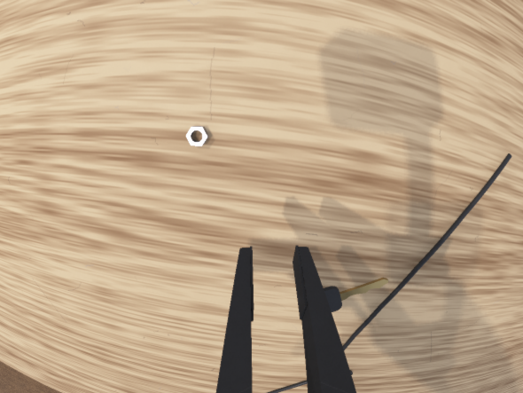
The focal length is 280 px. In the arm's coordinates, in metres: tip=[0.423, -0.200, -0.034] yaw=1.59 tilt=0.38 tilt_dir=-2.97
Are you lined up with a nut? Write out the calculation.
Nut: pixel (192, 139)
Going straight down, the gripper lands at: (269, 204)
Offset right in the picture ≈ -0.040 m
Offset up in the picture ≈ 0.036 m
Picture right, in the arm's axes = (cos(yaw), sin(yaw)) = (cos(1.59), sin(1.59)) = (-0.019, 1.000)
Picture up, in the arm's axes = (-sin(yaw), cos(yaw)) = (-1.000, -0.019)
Move = offset right * picture right + offset up * picture up = -0.040 * (-0.019, 1.000) + 0.036 * (-1.000, -0.019) = (-0.035, -0.041) m
Goal = tip + move = (0.423, -0.200) + (-0.035, -0.041) = (0.388, -0.241) m
Length of the move = sqrt((-0.035)^2 + (-0.041)^2) = 0.054 m
Lined up (within 0.02 m)? 0.054 >= 0.02, so no
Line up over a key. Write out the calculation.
Key: pixel (344, 294)
Going straight down, the gripper lands at: (269, 204)
Offset right in the picture ≈ 0.051 m
Offset up in the picture ≈ -0.060 m
Picture right, in the arm's axes = (cos(yaw), sin(yaw)) = (cos(1.59), sin(1.59)) = (-0.019, 1.000)
Picture up, in the arm's axes = (-sin(yaw), cos(yaw)) = (-1.000, -0.019)
Move = offset right * picture right + offset up * picture up = 0.051 * (-0.019, 1.000) + (-0.060) * (-1.000, -0.019) = (0.059, 0.052) m
Goal = tip + move = (0.423, -0.200) + (0.059, 0.052) = (0.482, -0.148) m
Length of the move = sqrt(0.059^2 + 0.052^2) = 0.079 m
Lined up already (within 0.02 m)? 0.079 >= 0.02, so no
